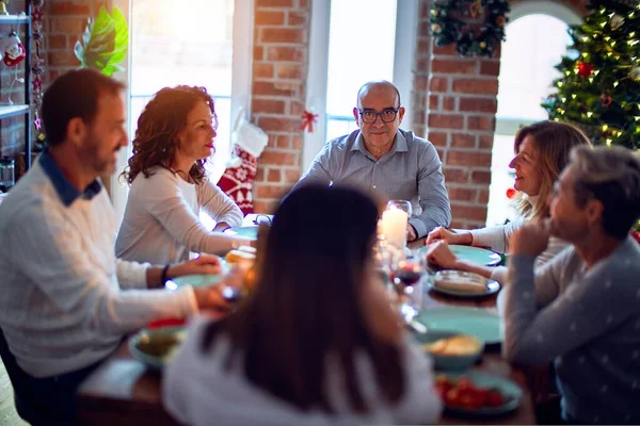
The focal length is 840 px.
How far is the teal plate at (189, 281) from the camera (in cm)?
223.9
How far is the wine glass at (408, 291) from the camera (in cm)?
203.3
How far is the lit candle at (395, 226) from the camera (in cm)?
258.2
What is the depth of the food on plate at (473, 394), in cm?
151.9
